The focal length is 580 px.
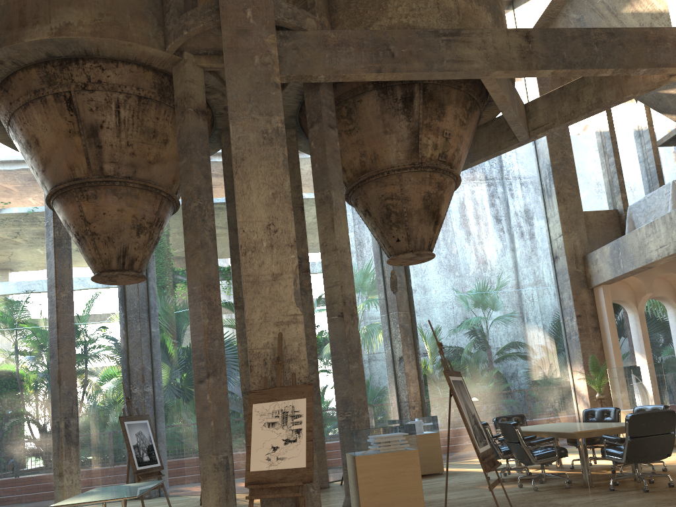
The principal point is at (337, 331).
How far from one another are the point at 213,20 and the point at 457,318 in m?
47.1

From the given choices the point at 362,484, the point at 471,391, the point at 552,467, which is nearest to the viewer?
the point at 362,484

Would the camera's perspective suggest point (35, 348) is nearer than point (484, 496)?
No

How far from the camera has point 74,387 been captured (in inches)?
401

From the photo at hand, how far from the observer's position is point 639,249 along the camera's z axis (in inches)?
423

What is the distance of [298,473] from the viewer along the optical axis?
17.6 ft

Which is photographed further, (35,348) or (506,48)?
(35,348)

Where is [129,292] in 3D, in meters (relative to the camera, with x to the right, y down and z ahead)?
(-4.18, -0.79, 11.64)

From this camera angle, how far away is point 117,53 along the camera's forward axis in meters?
7.87

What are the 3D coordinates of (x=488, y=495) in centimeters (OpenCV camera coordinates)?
(191, 208, 737)

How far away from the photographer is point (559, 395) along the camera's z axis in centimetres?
4908

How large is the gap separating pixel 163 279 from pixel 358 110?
37.0 m

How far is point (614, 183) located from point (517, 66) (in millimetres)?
6085

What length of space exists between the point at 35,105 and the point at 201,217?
2.88 meters

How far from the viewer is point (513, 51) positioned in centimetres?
817

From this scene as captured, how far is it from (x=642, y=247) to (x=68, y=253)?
10.5 meters

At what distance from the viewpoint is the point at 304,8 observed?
874 centimetres

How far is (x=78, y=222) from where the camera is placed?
28.2 feet

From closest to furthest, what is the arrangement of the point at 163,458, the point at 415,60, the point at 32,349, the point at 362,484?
the point at 362,484 < the point at 415,60 < the point at 163,458 < the point at 32,349

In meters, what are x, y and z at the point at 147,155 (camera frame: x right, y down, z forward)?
(-2.81, -2.60, 8.56)

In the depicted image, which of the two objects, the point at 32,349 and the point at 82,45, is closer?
the point at 82,45

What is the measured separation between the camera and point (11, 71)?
8.01 meters

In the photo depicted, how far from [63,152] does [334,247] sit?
13.5ft
